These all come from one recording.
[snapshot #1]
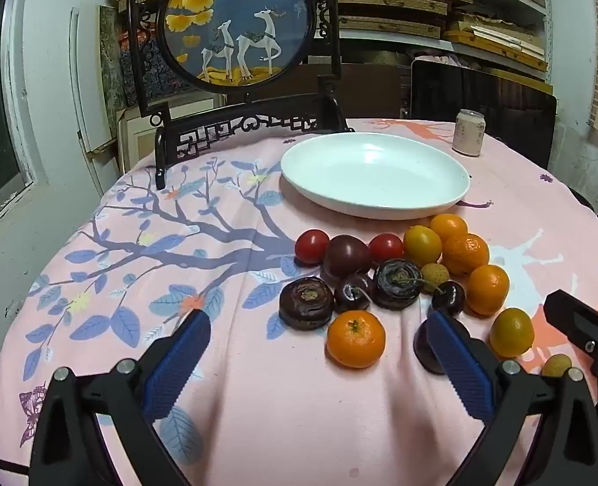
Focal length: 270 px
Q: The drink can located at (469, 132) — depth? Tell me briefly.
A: The drink can located at (469, 132) sits about 41.6 cm away.
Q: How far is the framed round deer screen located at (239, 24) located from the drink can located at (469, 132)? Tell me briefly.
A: Approximately 48.6 cm.
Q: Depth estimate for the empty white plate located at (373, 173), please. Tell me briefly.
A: It's 37.1 cm away.
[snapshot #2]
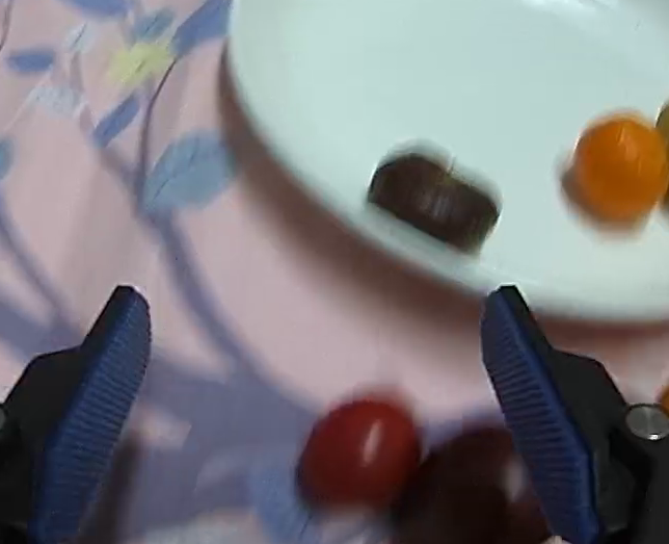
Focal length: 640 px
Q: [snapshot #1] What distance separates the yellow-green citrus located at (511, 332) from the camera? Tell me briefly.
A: 13.1 cm.
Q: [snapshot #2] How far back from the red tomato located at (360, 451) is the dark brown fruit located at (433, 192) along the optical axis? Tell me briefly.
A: I'd say 3.5 cm.
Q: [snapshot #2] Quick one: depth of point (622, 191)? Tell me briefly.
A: Roughly 20.4 cm from the viewpoint.
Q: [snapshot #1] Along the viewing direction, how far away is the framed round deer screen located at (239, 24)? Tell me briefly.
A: The depth is 35.4 cm.
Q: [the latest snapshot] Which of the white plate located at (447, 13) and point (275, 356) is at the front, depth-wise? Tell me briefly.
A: That's point (275, 356).
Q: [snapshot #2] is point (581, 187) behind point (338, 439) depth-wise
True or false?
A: true
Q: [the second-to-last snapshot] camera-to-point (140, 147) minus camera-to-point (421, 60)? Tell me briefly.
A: By about 28.7 cm.
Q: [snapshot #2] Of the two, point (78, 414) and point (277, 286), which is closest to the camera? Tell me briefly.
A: It looks like point (78, 414) is nearer.
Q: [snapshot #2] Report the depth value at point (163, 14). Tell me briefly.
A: Roughly 27.8 cm.
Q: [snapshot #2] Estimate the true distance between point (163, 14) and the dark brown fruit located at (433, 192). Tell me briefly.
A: Looks like 17.5 cm.
